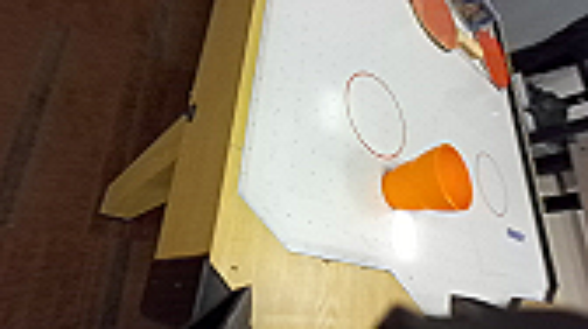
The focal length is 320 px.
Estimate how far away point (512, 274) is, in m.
0.561
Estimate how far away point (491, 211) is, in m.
0.579
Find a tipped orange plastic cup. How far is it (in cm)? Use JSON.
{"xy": [428, 180], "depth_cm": 34.0}
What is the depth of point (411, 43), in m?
0.562
